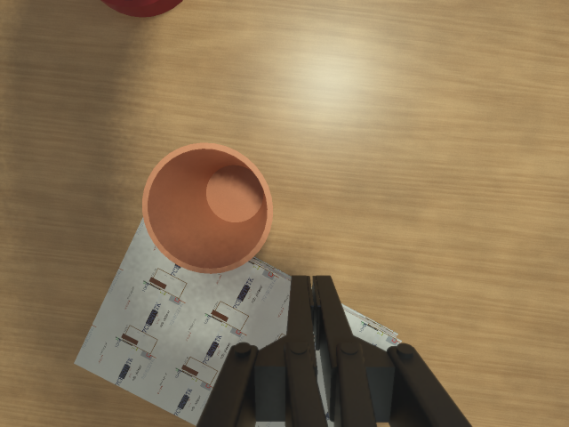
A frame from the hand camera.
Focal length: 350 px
**Question:** Find the depth of the cup at x=207, y=208. In centimeters, please.
**Answer:** 26.0 centimetres

**Question:** Under 41 centimetres from the camera, the book at x=192, y=326?
**Answer:** yes

**Question:** What is the distance between the camera and the spot at x=161, y=327, in centimeters?
**Answer:** 27.4 centimetres

